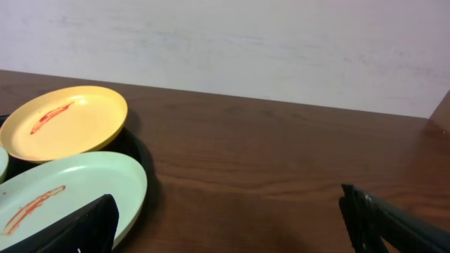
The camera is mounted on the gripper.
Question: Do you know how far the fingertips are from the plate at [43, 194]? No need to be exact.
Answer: About 29 cm from the plate at [43, 194].

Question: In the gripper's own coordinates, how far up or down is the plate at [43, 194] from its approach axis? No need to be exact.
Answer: It's 12 cm down in the gripper's frame.

